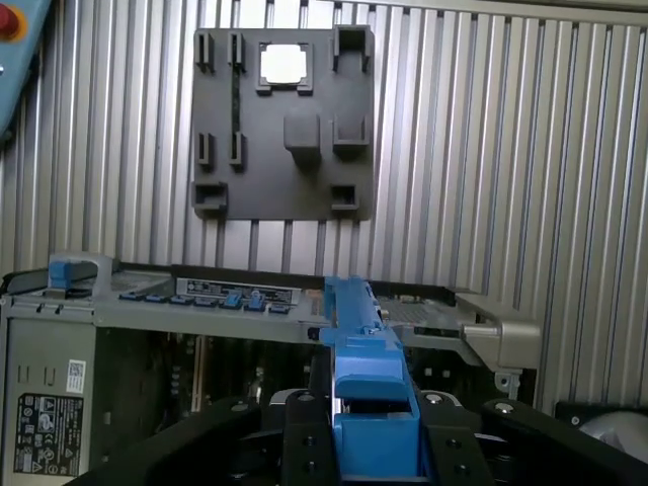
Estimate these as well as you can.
Please estimate how far the surface at (269, 54) lies from the surface at (186, 139). Give it in m. Answer in a sentence. Answer: Between the surface at (269, 54) and the surface at (186, 139), the distance is 0.136m.
i need the depth for the surface at (375, 52)
Give it in m. Answer in a sentence. Answer: The camera sees the surface at (375, 52) at a depth of 0.479m.
is the surface at (318, 238) nearer to camera compared to the surface at (494, 348)
Write 1 for yes and 0 for no. Answer: 0
Is it the case that the surface at (269, 54) is closer to the camera than the surface at (56, 380)? Write 1 for yes and 0 for no. Answer: 0
Estimate the true distance between the surface at (456, 239) and the surface at (375, 52). Give it in m. Answer in a sentence. Answer: A straight line from the surface at (456, 239) to the surface at (375, 52) would be 0.245m long.
What's the distance to the surface at (186, 139) from the camera position (m)? Answer in a sentence. Answer: Along the camera's viewing axis, the surface at (186, 139) is 0.466m out.
I want to know how far the surface at (56, 380) is from the surface at (494, 348). Give it in m. Answer in a sentence. Answer: The distance of the surface at (56, 380) from the surface at (494, 348) is about 0.341m.
Can you tell how far the surface at (456, 239) is from the camera (m)? Answer in a sentence. Answer: The surface at (456, 239) has a depth from the camera of 0.477m.
